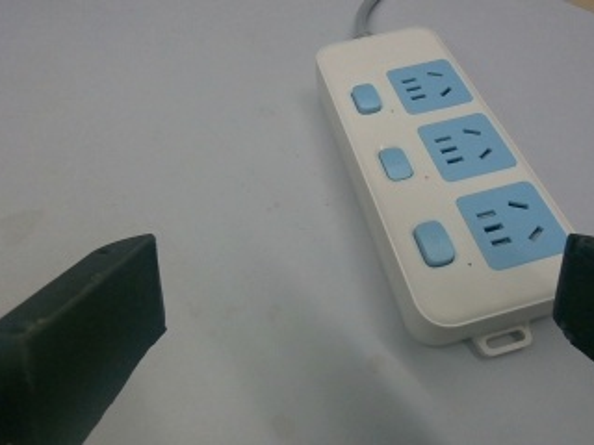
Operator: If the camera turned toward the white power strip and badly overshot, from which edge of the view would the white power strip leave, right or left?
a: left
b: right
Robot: a: left
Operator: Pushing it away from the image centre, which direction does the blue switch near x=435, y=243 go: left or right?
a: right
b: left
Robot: a: right
